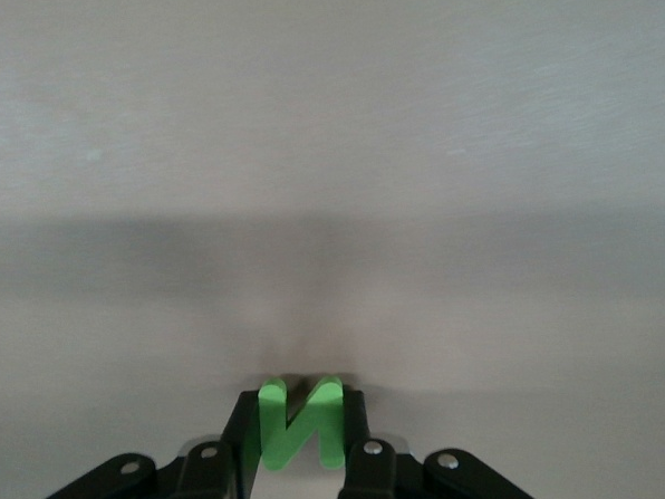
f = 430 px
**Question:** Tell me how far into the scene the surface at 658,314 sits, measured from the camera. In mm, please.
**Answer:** Estimated at 154 millimetres.

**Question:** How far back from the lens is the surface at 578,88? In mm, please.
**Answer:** About 145 millimetres.

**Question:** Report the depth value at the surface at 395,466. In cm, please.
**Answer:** Roughly 11.0 centimetres from the viewpoint.

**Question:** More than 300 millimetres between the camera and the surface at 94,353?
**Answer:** no

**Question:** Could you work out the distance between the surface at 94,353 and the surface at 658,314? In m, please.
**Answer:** I'd say 0.210 metres.

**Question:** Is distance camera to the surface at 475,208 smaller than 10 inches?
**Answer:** yes

